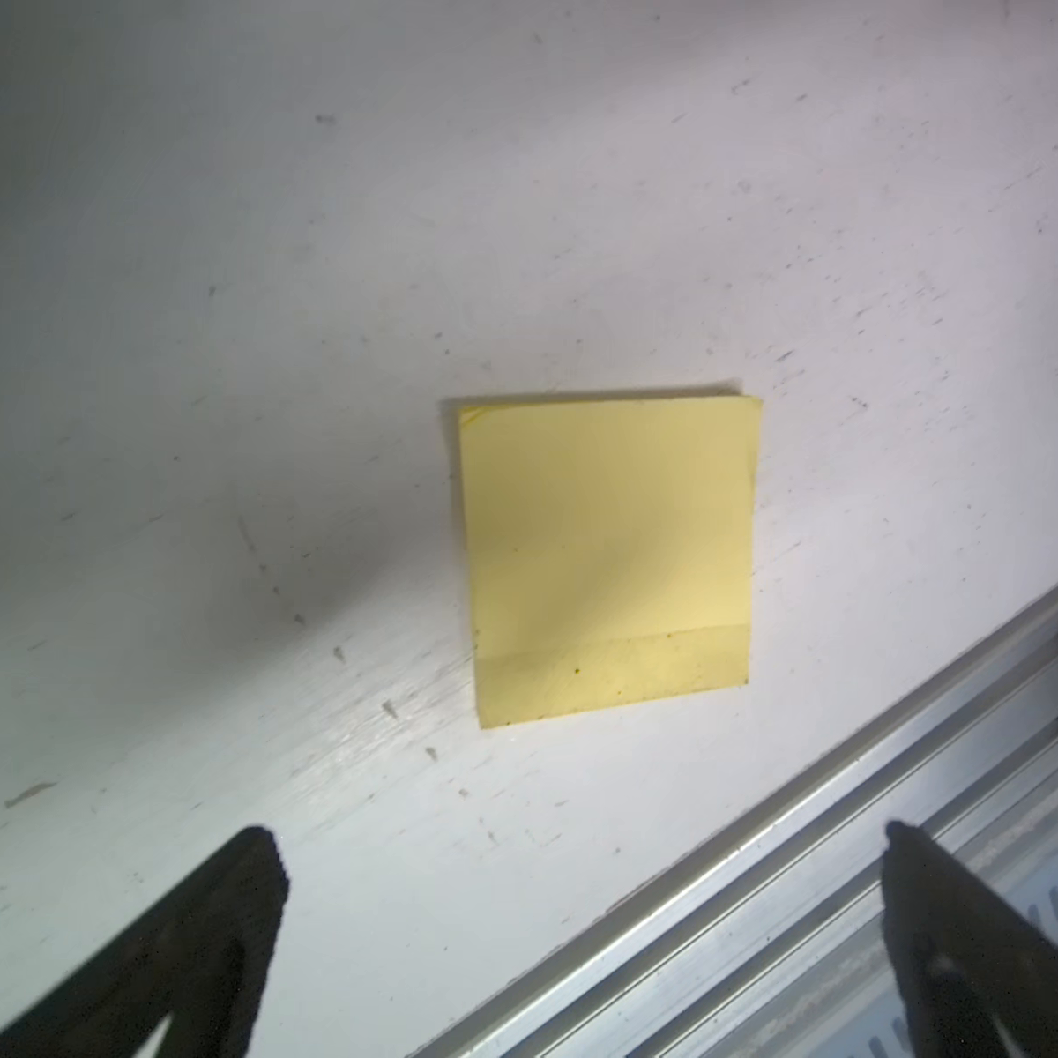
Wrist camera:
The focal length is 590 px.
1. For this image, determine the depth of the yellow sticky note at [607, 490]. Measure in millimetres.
151 mm.
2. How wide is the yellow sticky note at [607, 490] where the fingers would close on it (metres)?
0.075 m.
